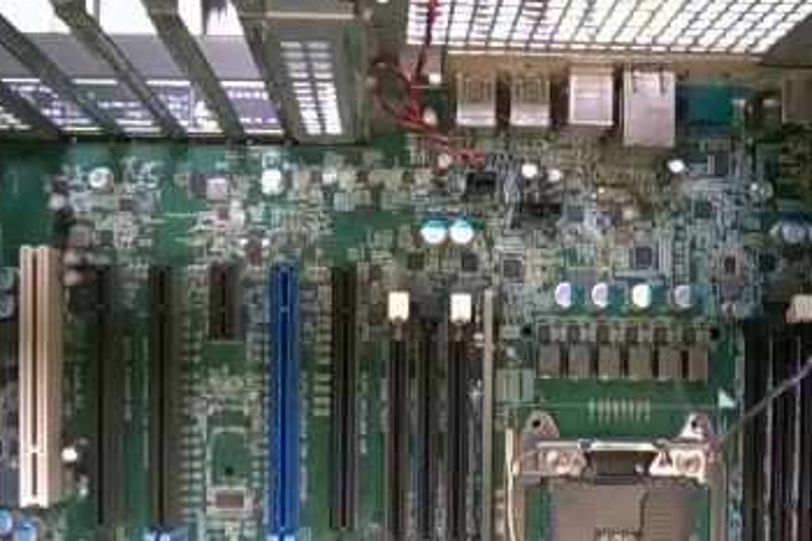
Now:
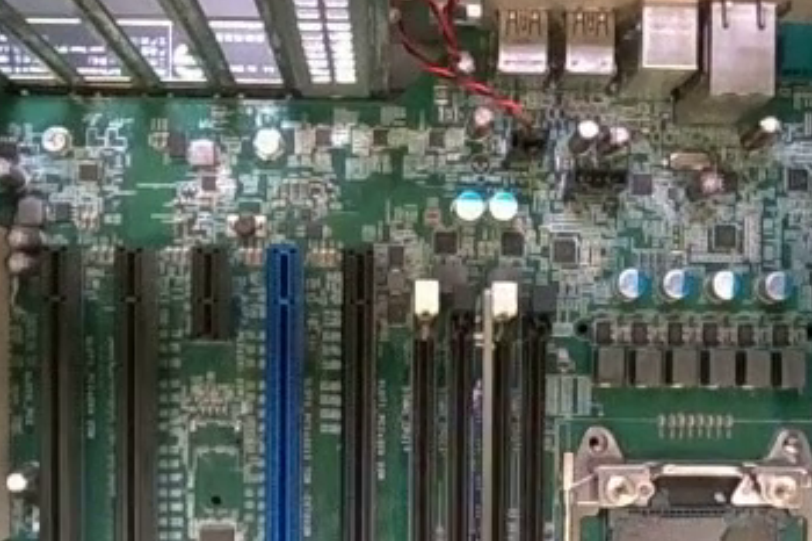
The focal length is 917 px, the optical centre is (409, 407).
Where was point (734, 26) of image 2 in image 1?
[642, 91]
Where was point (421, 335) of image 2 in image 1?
[395, 336]
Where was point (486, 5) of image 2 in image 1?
[445, 73]
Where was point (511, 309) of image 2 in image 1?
[467, 315]
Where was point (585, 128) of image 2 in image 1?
[527, 170]
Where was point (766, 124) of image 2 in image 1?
[674, 166]
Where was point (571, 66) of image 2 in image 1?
[515, 120]
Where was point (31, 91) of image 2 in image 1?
[79, 139]
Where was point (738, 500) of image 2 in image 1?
[654, 470]
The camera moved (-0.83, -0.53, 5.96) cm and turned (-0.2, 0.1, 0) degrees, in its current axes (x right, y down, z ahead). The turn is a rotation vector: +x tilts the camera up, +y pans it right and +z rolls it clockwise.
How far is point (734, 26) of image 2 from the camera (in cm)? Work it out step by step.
Match in image 1: (642, 91)
Lens distortion: small
Corrected for the turn = (642, 91) rotated by (0.2, -0.1, 0) degrees = (641, 88)
Shift in x = 641 - 734 = -93 px
Pixels from centre = 641 - 409 = 232 px
Depth = (focal length * move right - pixels from centre * move ahead) / shift = (917 * (-0.83) - 232 * 5.96) / (-93) = (-761.11 - 1382.72) / (-93) = -2143.83 / (-93) = 23.1 cm
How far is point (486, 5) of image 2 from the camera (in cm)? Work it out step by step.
Match in image 1: (445, 73)
Lens distortion: small
Corrected for the turn = (445, 73) rotated by (0.2, -0.1, 0) degrees = (443, 69)
Shift in y = 69 - 5 = 64 px
Pixels from centre = 69 - 407 = -338 px
Depth = (focal length * move down - pixels from centre * move ahead) / shift = (917 * (-0.53) - (-338) * 5.96) / 64 = (-486.01 - (-2014.48)) / 64 = 1528.47 / 64 = 23.9 cm
